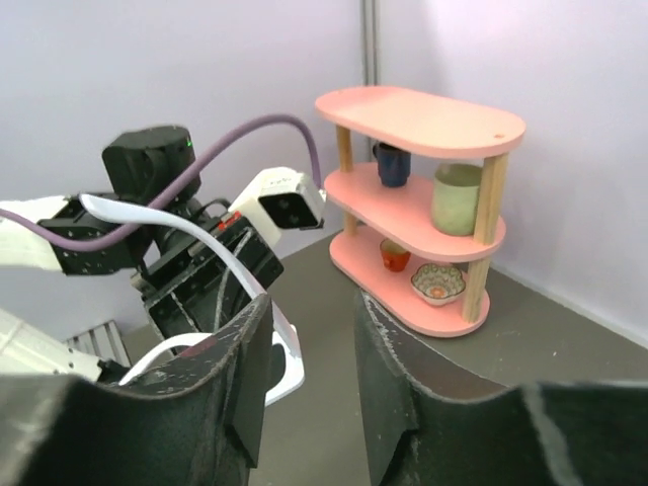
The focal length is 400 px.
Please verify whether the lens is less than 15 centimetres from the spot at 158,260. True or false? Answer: false
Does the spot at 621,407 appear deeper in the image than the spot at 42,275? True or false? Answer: false
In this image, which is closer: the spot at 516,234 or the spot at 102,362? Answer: the spot at 102,362
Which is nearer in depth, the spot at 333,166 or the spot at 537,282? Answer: the spot at 537,282
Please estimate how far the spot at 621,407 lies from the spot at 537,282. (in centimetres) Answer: 88.8 centimetres
